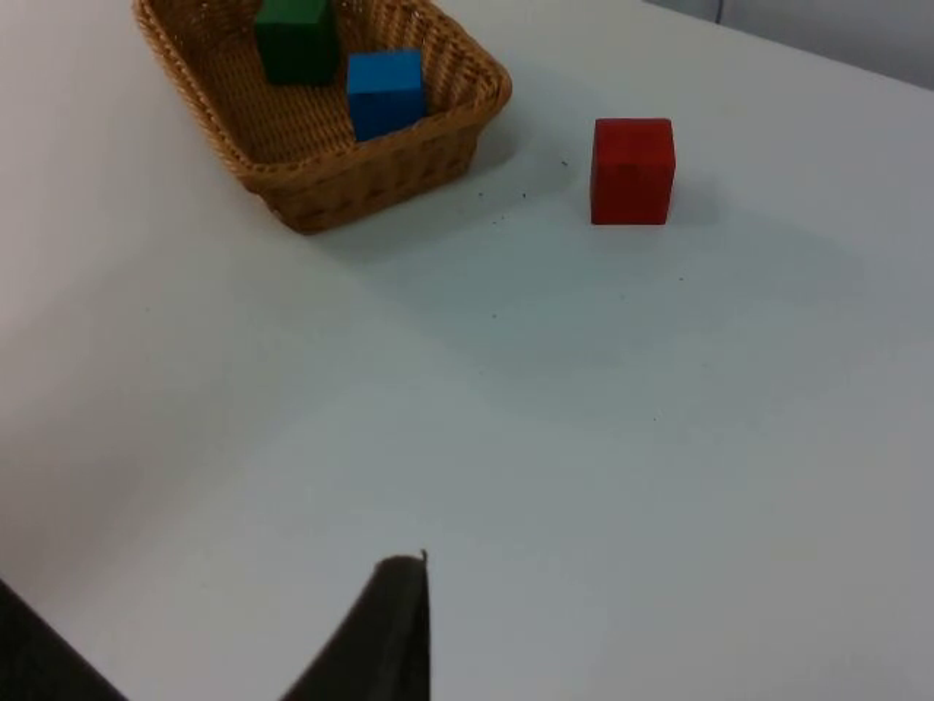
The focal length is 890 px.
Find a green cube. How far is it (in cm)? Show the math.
Pixel: (296, 29)
Opposite edges: (257, 42), (337, 42)
Size in pixels = 337 - 257 = 80 px
Real size ≈ 6.1 cm
Depth = focal length × real size / size in pixels = 890 × 6.1 / 80 = 67.9 cm
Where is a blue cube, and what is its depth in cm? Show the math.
Pixel: (384, 81)
Opposite edges: (347, 98), (421, 91)
Size in pixels = √((421 - 347)² + (98 - 91)²) = 74 px
Real size ≈ 5.0 cm
Depth = focal length × real size / size in pixels = 890 × 5.0 / 74 = 60.1 cm
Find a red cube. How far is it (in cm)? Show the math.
Pixel: (634, 149)
Opposite edges: (633, 120), (633, 224)
Size in pixels = 224 - 120 = 104 px
Real size ≈ 6.6 cm
Depth = focal length × real size / size in pixels = 890 × 6.6 / 104 = 56.5 cm
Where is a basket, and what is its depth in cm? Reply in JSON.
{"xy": [283, 139], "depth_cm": 65.3}
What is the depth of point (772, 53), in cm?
71.9
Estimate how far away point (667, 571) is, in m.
0.43
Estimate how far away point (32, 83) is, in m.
0.73
